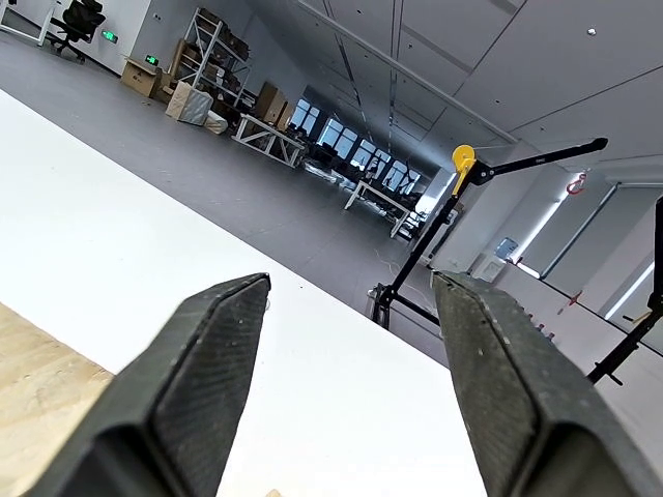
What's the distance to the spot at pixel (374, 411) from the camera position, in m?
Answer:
0.294 metres
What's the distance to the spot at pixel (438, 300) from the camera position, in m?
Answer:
0.095 metres
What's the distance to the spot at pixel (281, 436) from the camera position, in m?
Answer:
0.218 metres
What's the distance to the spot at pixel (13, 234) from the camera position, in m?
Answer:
0.247 metres
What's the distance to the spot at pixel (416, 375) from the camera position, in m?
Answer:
0.396 metres
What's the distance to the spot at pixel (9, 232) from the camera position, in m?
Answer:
0.246 metres
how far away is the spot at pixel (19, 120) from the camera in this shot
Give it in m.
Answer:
0.422 metres
